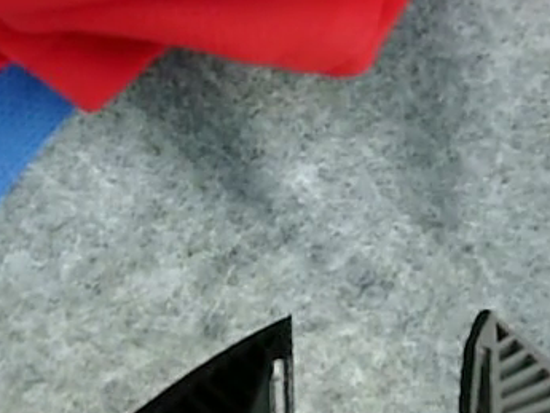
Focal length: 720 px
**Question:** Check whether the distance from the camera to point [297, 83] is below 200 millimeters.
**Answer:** yes

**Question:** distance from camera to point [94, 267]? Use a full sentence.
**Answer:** Point [94, 267] appears at a camera distance of 134 millimeters.

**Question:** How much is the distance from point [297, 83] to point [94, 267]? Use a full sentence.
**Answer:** Point [297, 83] and point [94, 267] are 50 millimeters apart.

